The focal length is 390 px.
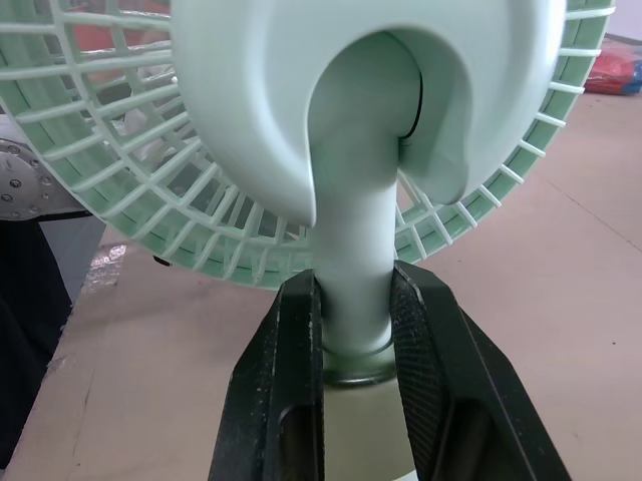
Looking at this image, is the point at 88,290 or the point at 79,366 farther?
the point at 88,290

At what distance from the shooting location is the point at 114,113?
0.291 feet

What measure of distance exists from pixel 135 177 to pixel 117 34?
0.03 m

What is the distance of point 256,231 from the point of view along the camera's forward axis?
0.334 feet

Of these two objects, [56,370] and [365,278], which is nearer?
[365,278]

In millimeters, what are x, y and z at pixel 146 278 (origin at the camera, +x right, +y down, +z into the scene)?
(-131, 28, 293)

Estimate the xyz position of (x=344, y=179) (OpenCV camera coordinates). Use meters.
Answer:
(0.004, -0.011, 0.068)

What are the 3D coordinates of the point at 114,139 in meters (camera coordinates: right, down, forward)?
(-0.048, -0.023, 0.089)

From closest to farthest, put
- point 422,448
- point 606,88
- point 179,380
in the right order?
point 422,448 < point 179,380 < point 606,88

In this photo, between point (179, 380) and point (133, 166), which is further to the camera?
point (179, 380)

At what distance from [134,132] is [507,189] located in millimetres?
99

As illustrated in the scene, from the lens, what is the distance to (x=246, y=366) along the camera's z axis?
2.62 inches

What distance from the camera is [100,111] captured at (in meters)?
0.09

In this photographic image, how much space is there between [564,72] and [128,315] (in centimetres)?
26.9

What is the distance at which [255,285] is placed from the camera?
10.8 centimetres

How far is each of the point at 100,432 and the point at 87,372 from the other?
0.146ft

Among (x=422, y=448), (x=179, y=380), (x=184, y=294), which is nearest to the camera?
(x=422, y=448)

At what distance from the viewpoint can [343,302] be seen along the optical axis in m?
0.09

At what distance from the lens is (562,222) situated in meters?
0.30

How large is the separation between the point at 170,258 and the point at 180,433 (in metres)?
0.14

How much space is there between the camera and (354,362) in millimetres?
94

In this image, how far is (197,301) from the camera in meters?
0.27

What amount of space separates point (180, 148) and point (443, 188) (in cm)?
6.7
